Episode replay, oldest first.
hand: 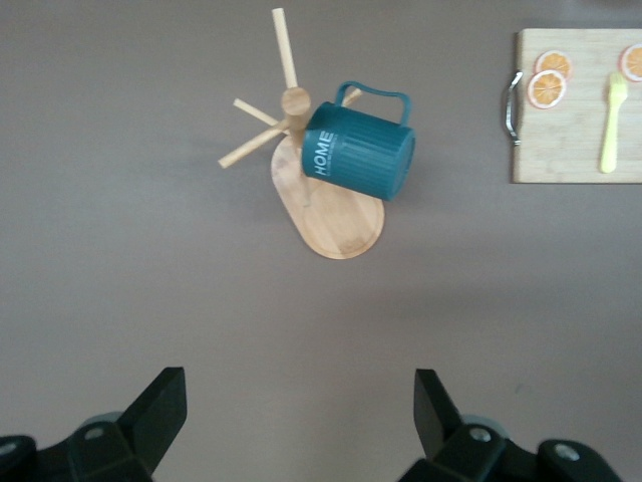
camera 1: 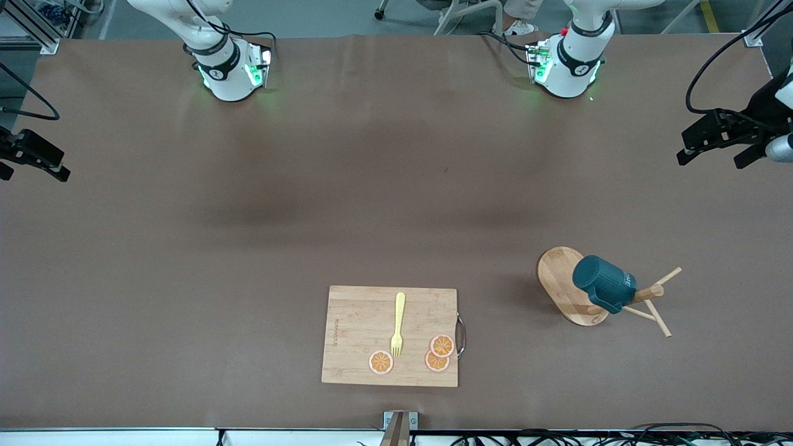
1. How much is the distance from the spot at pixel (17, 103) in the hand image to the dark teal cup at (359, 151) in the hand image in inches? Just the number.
22.3
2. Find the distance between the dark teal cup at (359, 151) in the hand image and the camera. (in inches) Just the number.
14.6
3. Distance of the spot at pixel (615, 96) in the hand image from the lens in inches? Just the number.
24.1
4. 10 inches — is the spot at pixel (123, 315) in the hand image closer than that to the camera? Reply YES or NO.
NO
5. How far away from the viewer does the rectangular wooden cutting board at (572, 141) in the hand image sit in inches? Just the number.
24.3
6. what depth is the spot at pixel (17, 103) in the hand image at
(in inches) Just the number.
23.4
